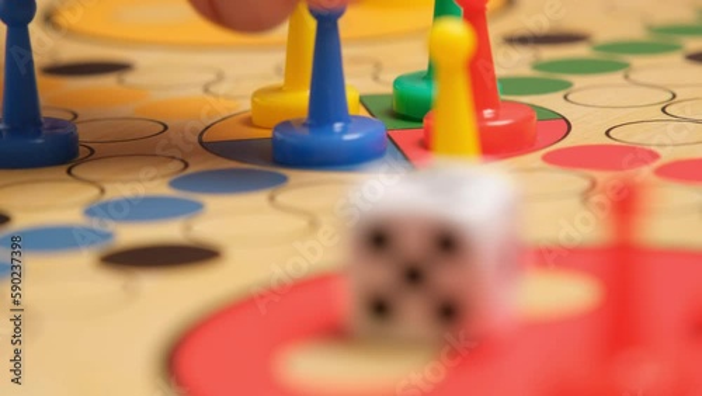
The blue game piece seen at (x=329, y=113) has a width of 1.4 centimeters.
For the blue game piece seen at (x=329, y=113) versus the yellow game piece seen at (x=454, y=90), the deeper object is the blue game piece.
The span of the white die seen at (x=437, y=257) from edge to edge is 1.7 centimeters.
